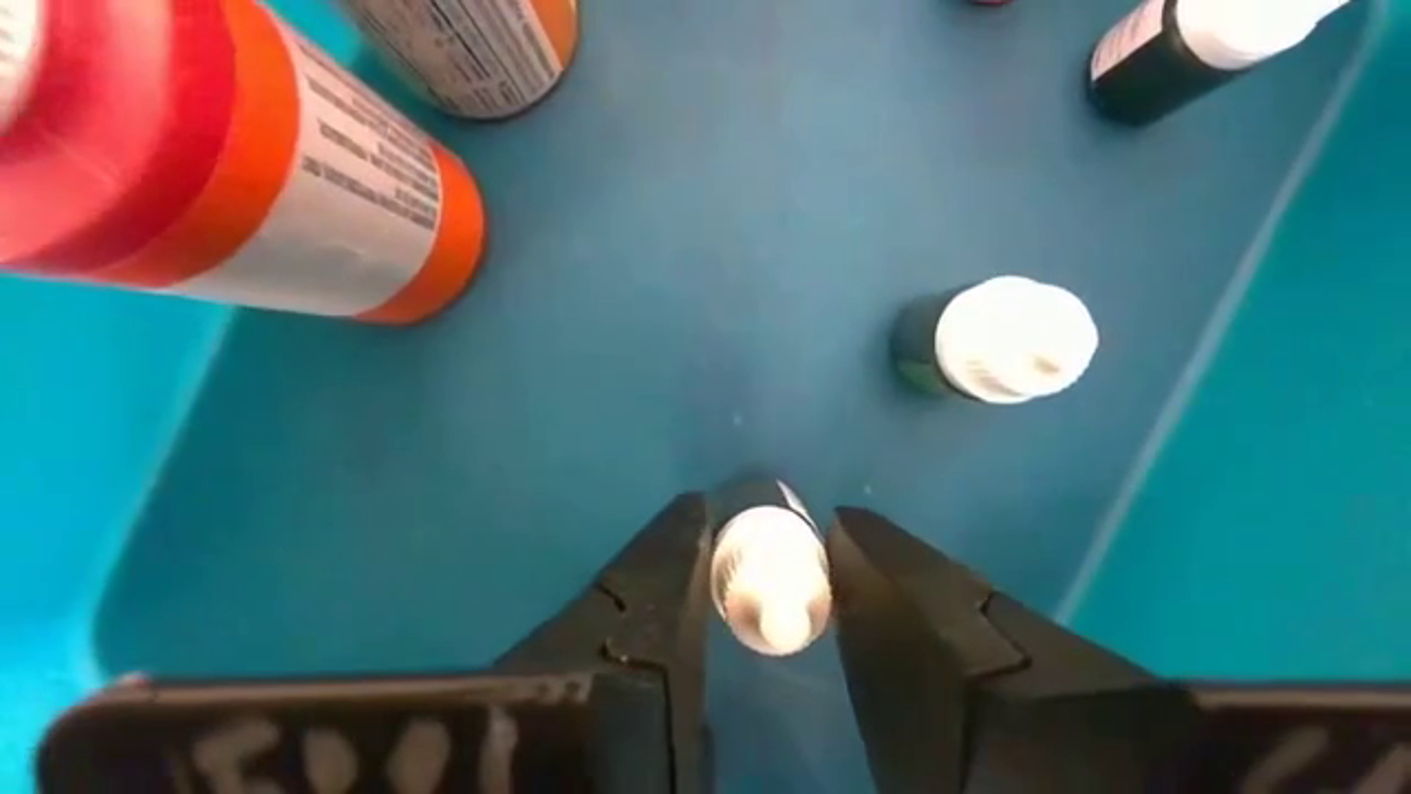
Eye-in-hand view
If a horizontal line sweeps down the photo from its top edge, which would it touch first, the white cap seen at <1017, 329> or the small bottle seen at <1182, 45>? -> The small bottle
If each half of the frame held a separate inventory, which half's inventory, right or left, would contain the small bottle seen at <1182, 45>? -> Right
